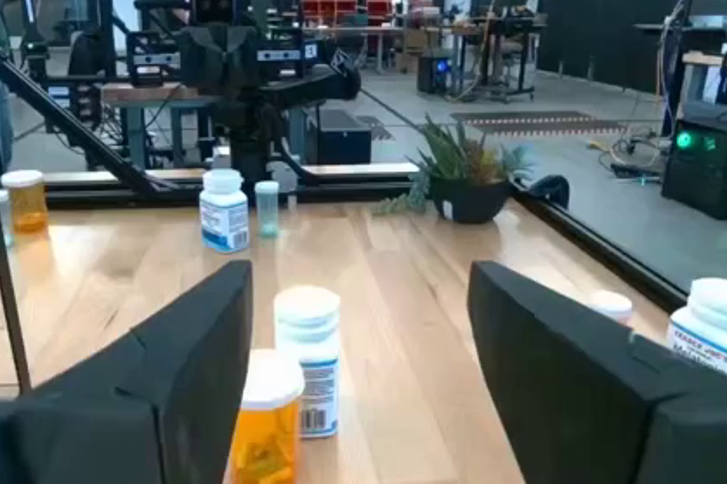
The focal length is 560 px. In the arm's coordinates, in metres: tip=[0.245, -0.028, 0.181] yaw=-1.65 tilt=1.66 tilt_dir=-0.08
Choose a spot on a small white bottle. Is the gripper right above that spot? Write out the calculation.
Small white bottle: at (306, 304)
Where the gripper would land: below the image
Offset right in the image ≈ -0.016 m
Offset up in the image ≈ 0.208 m
Image right, in the arm's axes = (cos(yaw), sin(yaw)) = (cos(-1.65), sin(-1.65)) = (-0.079, -0.997)
Image up, in the arm's axes = (-sin(yaw), cos(yaw)) = (0.997, -0.079)
Move = offset right * image right + offset up * image up = -0.016 * (-0.079, -0.997) + 0.208 * (0.997, -0.079) = (0.209, 0.000) m
New position = tip + move = (0.245, -0.028) + (0.209, 0.000) = (0.454, -0.028) m
Distance to move = sqrt(0.209^2 + 0.000^2) = 0.209 m
Lined up (within 0.02 m)? 0.209 >= 0.02, so no
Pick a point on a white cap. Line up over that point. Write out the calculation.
White cap: at (271, 389)
Where the gripper would land: below the image
Offset right in the image ≈ -0.033 m
Offset up in the image ≈ 0.151 m
Image right, in the arm's axes = (cos(yaw), sin(yaw)) = (cos(-1.65), sin(-1.65)) = (-0.079, -0.997)
Image up, in the arm's axes = (-sin(yaw), cos(yaw)) = (0.997, -0.079)
Move = offset right * image right + offset up * image up = -0.033 * (-0.079, -0.997) + 0.151 * (0.997, -0.079) = (0.153, 0.021) m
New position = tip + move = (0.245, -0.028) + (0.153, 0.021) = (0.398, -0.007) m
Distance to move = sqrt(0.153^2 + 0.021^2) = 0.154 m
Lined up to begin with (within 0.02 m)? 0.154 >= 0.02, so no
